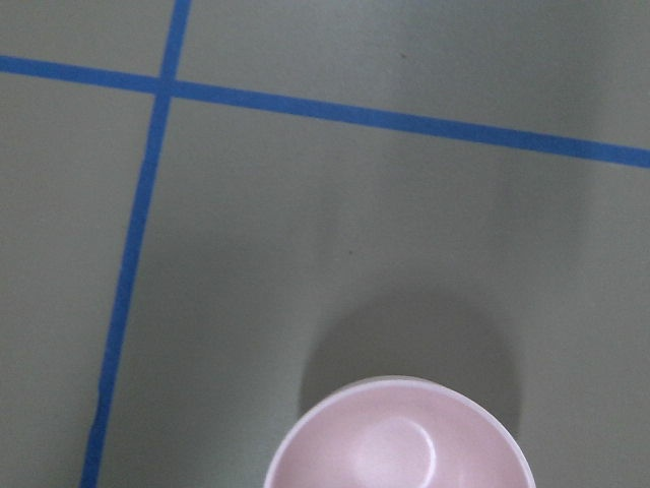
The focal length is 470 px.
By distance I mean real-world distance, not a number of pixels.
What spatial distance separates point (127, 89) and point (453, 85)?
0.619 feet

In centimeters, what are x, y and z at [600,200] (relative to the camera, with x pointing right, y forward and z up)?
(15.1, 25.7, 2.3)

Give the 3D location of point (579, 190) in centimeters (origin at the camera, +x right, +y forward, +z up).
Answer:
(14.0, 25.8, 2.8)

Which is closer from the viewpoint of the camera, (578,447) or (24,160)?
(578,447)

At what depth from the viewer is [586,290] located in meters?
0.26

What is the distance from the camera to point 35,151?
27.9cm

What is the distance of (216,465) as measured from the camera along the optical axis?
0.891 ft

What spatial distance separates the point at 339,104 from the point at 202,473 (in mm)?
227

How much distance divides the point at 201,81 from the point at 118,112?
0.05 metres

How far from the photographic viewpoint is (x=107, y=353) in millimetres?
276

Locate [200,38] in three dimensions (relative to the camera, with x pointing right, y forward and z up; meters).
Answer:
(-0.073, 0.272, 0.119)

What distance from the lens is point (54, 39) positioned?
0.28 metres

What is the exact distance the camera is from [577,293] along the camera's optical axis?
0.845 ft

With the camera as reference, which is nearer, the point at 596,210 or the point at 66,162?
the point at 596,210

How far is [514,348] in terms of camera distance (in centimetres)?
26.0

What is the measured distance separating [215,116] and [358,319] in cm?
14.3

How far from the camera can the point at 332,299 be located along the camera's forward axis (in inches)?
10.51

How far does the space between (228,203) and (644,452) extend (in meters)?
0.27

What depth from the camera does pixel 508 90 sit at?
0.26m

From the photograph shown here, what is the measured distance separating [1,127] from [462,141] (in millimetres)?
273
